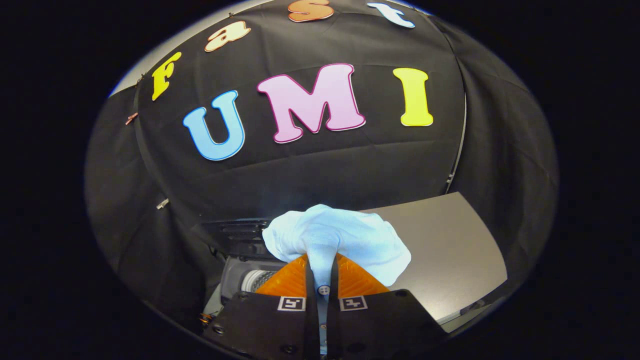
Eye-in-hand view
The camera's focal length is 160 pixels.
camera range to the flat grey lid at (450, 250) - 8.3 in
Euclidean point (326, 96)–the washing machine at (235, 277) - 33.2 in
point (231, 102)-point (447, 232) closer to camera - Point (447, 232)
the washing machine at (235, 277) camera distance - 18.5 in
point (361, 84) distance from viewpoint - 18.0 in
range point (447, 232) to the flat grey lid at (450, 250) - 1.8 in
